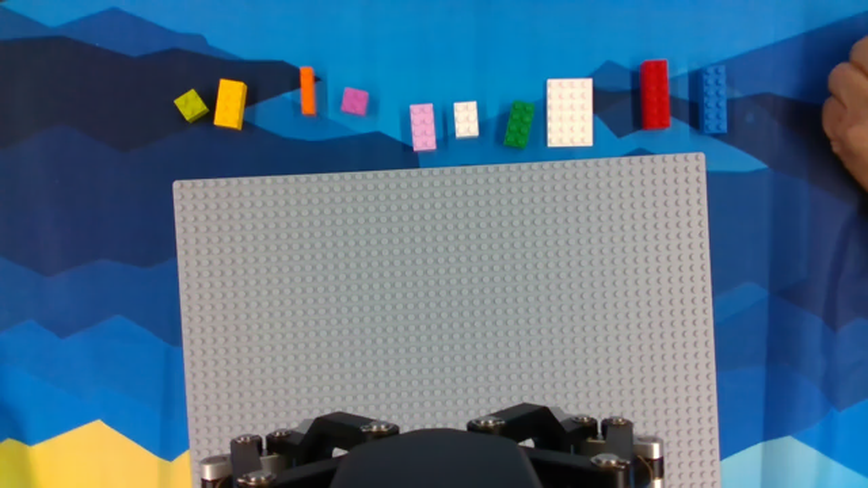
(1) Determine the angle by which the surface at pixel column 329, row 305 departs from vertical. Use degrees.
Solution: 89
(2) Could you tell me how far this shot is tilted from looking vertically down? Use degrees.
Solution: 1
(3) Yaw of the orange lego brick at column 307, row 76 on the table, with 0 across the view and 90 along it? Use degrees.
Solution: 84
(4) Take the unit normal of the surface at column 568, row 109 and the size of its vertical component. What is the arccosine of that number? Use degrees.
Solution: 1
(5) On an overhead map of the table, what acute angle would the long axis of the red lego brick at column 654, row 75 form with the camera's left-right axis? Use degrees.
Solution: 88
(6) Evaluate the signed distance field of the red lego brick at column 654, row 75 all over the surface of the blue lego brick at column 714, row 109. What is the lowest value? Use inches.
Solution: 1
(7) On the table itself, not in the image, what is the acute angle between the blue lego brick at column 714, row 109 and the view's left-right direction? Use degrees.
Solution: 89
